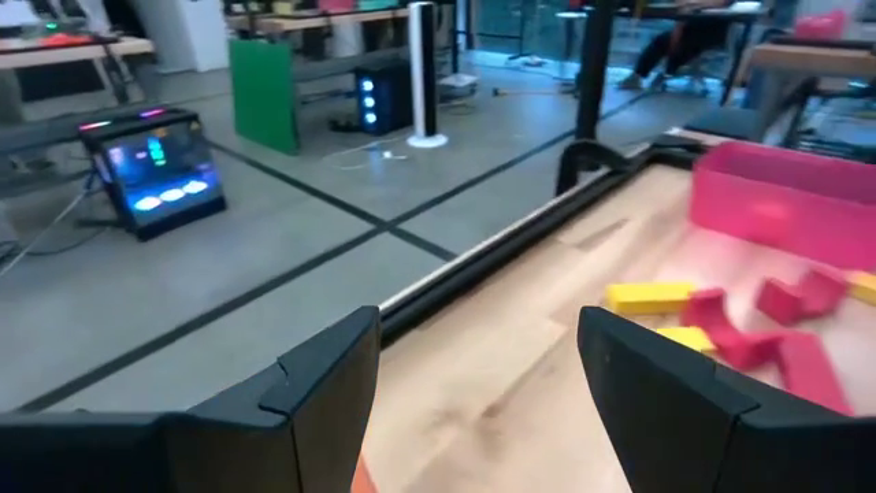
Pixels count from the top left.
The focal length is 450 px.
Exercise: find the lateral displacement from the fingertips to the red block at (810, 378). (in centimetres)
Right by 23.8cm
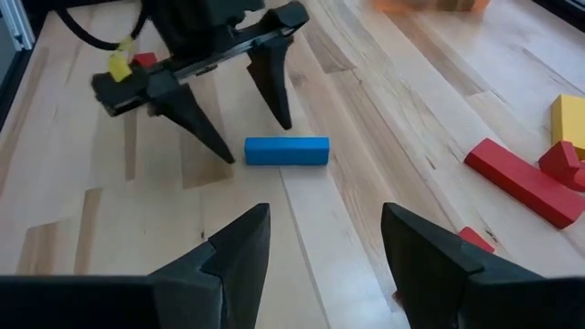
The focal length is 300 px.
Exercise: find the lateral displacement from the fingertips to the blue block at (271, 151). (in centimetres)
Left by 3.5cm
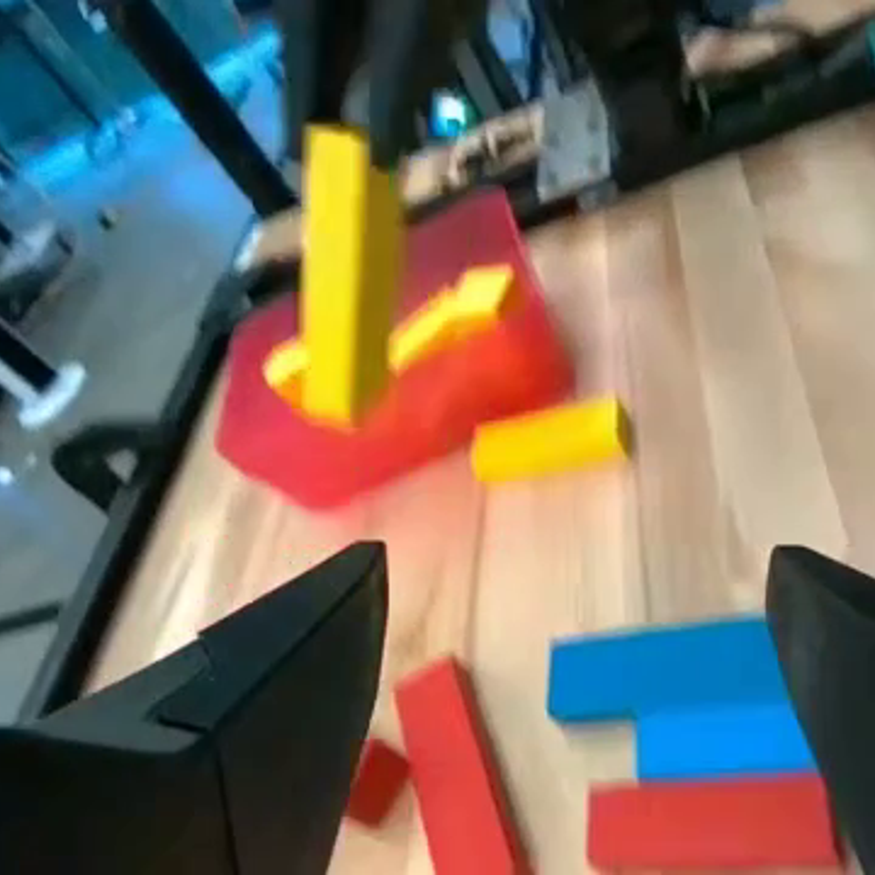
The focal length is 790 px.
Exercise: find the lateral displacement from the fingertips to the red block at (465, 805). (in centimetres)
Left by 2.7cm
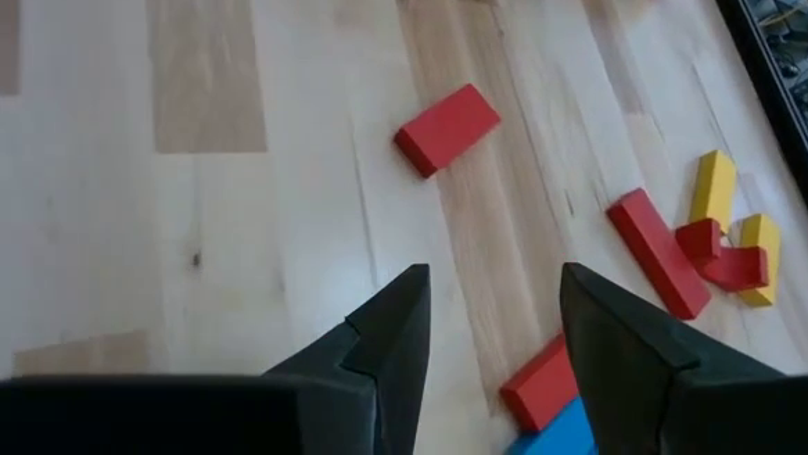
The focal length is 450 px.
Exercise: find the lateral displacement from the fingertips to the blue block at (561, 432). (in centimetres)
Right by 4.4cm
